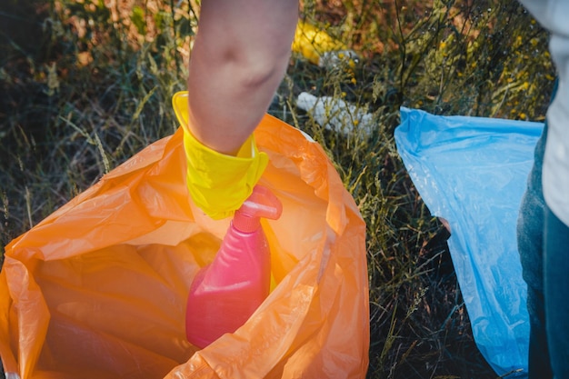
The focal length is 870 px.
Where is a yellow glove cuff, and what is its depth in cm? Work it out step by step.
Pixel: (218, 169)
Opposite edges: (172, 99), (241, 204)
Apparent size = √((241 - 172)² + (204 - 99)²) = 126 px
Real size ≈ 15.4 cm
Distance from the camera = focal length · real size / apparent size = 870 · 15.4 / 126 = 106.3 cm
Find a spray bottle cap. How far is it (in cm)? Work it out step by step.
Pixel: (257, 210)
Opposite edges: (234, 227), (274, 195)
Apparent size = √((274 - 234)² + (227 - 195)²) = 51 px
Real size ≈ 6.9 cm
Distance from the camera = focal length · real size / apparent size = 870 · 6.9 / 51 = 117.7 cm
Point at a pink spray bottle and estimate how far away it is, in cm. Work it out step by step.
Pixel: (233, 274)
Opposite edges: (200, 347), (271, 193)
Apparent size = √((271 - 200)² + (347 - 193)²) = 170 px
Real size ≈ 24.6 cm
Distance from the camera = focal length · real size / apparent size = 870 · 24.6 / 170 = 125.9 cm
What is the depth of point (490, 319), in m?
1.24
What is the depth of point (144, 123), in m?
1.66
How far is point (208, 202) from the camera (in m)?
1.09
